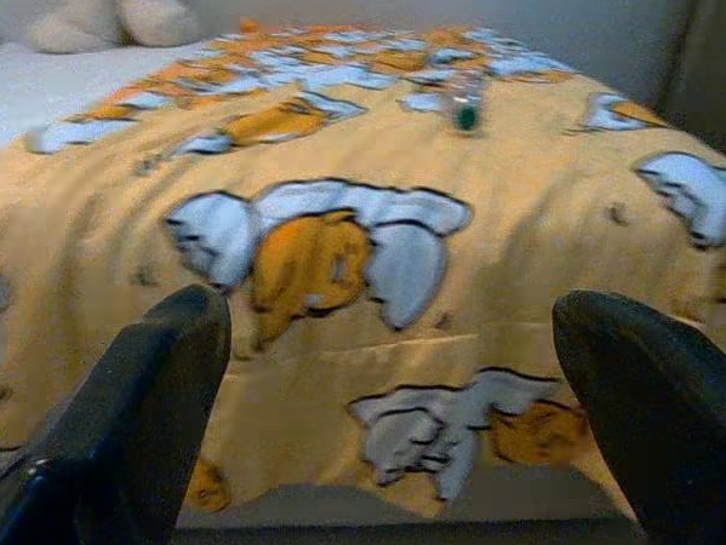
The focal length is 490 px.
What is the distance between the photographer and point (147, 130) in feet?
2.142

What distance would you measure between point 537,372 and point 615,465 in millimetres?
503

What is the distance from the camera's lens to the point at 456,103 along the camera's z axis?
0.621 m

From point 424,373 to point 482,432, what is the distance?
13.2 cm

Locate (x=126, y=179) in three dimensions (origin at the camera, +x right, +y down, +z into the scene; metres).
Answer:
(-0.264, -0.103, 0.542)

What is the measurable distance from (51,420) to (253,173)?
0.516 meters

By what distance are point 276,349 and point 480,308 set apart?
0.719 ft

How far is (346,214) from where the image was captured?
51.3 cm

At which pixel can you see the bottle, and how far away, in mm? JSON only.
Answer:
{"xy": [466, 112], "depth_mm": 585}

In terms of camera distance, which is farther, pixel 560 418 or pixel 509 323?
pixel 560 418

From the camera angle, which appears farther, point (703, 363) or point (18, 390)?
point (18, 390)

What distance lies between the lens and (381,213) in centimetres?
51.2

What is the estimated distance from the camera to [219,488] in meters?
0.612

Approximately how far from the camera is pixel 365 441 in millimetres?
581

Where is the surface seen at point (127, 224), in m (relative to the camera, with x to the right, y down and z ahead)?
(-0.248, -0.050, 0.514)

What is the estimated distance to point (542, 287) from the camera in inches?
20.38

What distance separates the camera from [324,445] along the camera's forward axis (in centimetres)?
59.8

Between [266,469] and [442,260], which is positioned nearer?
[442,260]
